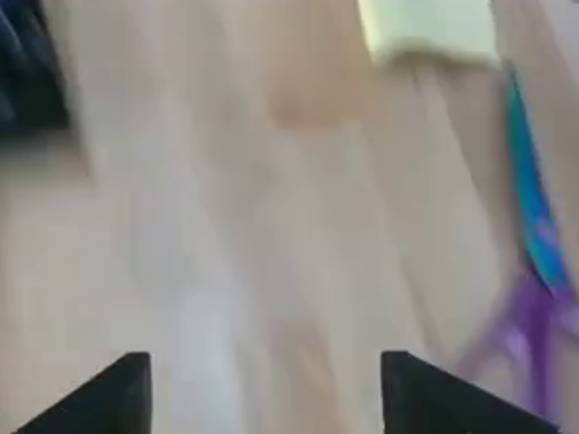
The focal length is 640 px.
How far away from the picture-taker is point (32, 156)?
285 millimetres

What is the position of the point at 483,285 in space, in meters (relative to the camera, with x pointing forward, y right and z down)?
(0.308, 0.089, 0.033)

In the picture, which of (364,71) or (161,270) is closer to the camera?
(161,270)

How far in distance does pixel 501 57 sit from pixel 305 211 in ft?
0.459

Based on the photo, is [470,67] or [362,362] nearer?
[362,362]

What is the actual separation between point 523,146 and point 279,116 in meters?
0.123

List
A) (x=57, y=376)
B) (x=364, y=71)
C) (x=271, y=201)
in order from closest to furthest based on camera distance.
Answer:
(x=57, y=376) → (x=271, y=201) → (x=364, y=71)

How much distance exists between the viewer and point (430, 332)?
295 millimetres

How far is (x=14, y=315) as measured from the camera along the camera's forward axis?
10.22 inches

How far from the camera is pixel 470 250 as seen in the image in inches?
12.32

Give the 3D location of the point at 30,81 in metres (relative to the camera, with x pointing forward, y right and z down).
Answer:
(0.279, -0.116, -0.061)

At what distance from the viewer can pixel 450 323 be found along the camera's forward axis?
0.298 metres

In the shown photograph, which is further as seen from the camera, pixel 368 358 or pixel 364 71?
pixel 364 71

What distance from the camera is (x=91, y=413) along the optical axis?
0.076 metres

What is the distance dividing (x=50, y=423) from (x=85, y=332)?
0.202 m

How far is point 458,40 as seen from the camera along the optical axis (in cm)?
35.3

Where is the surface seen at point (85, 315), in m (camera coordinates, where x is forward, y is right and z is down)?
(0.266, -0.089, 0.043)

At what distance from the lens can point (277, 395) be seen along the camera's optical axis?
0.889 feet

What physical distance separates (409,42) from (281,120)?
8.3 centimetres

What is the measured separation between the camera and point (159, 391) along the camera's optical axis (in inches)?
10.29

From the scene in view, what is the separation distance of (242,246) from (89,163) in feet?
0.266

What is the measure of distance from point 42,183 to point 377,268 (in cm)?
15.9

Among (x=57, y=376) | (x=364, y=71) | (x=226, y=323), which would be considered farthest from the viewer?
(x=364, y=71)
